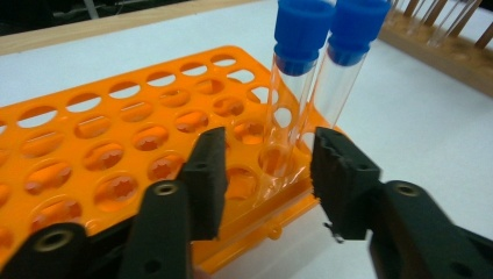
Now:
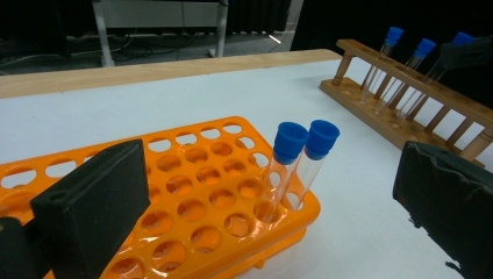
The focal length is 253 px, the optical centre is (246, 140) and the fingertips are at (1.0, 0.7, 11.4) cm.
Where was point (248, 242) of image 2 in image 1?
[257, 205]
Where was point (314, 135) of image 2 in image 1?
[345, 13]
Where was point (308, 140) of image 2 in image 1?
[335, 21]
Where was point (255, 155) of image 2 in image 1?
[255, 90]
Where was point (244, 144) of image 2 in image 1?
[240, 78]
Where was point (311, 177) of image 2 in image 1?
[338, 103]
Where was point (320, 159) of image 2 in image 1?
[354, 64]
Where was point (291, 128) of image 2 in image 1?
[303, 2]
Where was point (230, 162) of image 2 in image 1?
[222, 102]
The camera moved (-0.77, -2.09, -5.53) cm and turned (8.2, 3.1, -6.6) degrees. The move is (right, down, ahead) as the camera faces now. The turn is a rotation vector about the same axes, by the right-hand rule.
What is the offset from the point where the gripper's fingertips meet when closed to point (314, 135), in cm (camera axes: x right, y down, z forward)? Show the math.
Same point in image 1: (345, 13)
Lens distortion: small
Without the rotation = (345, 13) rotated by (-8.2, -3.1, 6.6) degrees = (335, 68)
Disparity in y = 68 - 135 = -67 px
Pixels from centre = 68 - 140 = -72 px
Depth = (focal length * move down - pixels from centre * move ahead) / disparity = (253 * (-2.09) - (-72) * (-5.53)) / (-67) = (-528.77 - 398.16) / (-67) = -926.93 / (-67) = 13.8 cm
Right of the camera = (x - centre x) * depth / focal length = (314 - 246) * 13.8 / 253 = 3.7 cm
Down from the camera = (y - centre y) * depth / focal length = (135 - 140) * 13.8 / 253 = -0.3 cm
Offset = (right, down, depth) - fingertips = (3.7, -0.3, 13.8) - (1.0, 0.7, 11.4) = (2.7, -1.0, 2.4) cm
Between the fingers? no
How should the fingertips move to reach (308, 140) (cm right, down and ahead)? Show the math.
Same point in image 1: (335, 21)
Lens distortion: small
Without the rotation = (335, 21) rotated by (-8.2, -3.1, 6.6) degrees = (326, 74)
Disparity in y = 74 - 140 = -66 px
Pixels from centre = 74 - 140 = -66 px
Depth = (focal length * move down - pixels from centre * move ahead) / disparity = (253 * (-2.09) - (-66) * (-5.53)) / (-66) = (-528.77 - 364.98) / (-66) = -893.75 / (-66) = 13.5 cm
Right of the camera = (x - centre x) * depth / focal length = (308 - 246) * 13.5 / 253 = 3.3 cm
Down from the camera = (y - centre y) * depth / focal length = (140 - 140) * 13.5 / 253 = 0.0 cm
Offset = (right, down, depth) - fingertips = (3.3, 0.0, 13.5) - (1.0, 0.7, 11.4) = (2.3, -0.7, 2.1) cm
Between the fingers? no
